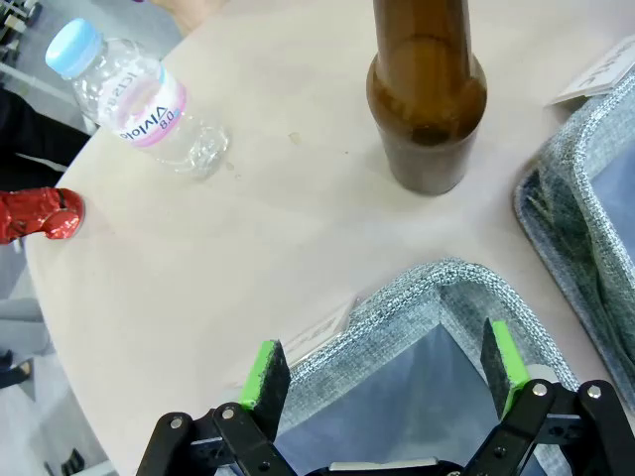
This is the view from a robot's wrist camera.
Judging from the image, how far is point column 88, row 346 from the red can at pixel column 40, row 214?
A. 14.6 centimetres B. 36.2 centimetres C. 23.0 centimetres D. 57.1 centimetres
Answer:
A
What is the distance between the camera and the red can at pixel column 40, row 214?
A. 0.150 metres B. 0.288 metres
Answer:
B
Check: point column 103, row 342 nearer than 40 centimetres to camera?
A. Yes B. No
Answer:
A
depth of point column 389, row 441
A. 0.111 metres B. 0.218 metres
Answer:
B
